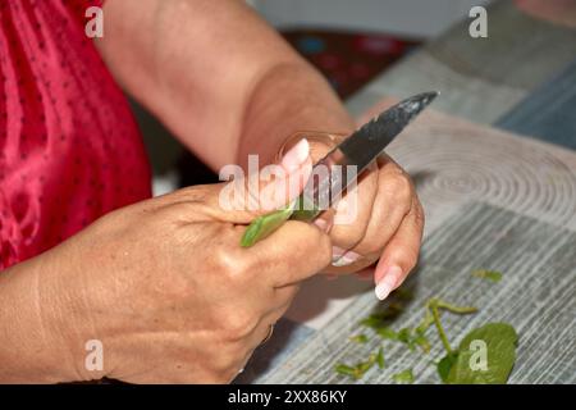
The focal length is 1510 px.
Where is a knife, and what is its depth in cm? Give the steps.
Position in the image: (343, 158)
Edge pixels: (241, 245), (435, 91)
Apparent size = √((435 − 241)² + (245 − 91)²) = 248 px
True size ≈ 13.0 cm
Distance = focal length × true size ÷ apparent size = 1510 × 13.0 ÷ 248 = 79.2 cm
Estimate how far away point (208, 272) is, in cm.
75.7
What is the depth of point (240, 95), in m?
1.07
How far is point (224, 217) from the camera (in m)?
0.78
